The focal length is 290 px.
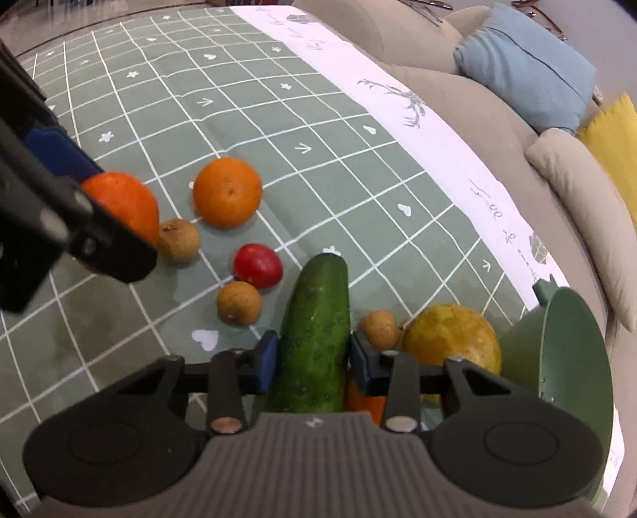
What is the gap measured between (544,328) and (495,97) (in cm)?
79.4

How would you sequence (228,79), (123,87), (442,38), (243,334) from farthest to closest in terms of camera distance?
(442,38) → (228,79) → (123,87) → (243,334)

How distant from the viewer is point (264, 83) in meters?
0.28

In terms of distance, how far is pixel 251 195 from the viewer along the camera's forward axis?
179 millimetres

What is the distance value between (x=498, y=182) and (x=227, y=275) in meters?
0.41

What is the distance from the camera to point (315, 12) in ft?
1.66

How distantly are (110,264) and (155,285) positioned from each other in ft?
0.30

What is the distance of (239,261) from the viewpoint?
0.17m

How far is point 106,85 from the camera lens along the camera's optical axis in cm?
21.5

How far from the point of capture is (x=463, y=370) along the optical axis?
0.08 m

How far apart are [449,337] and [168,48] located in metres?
0.43

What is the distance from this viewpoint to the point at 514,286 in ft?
0.92

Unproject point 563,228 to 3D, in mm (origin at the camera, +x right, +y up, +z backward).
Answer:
(465, 75, -408)

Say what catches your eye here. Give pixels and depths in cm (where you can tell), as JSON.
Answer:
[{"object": "green colander", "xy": [573, 359]}, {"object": "cucumber", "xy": [315, 339], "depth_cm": 14.0}]

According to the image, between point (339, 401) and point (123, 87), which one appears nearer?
point (339, 401)

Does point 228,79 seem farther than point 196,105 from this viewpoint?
Yes

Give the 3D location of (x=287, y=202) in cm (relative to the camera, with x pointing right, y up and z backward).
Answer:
(-2.0, 5.0, -22.1)

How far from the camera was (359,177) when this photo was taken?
26.2 centimetres
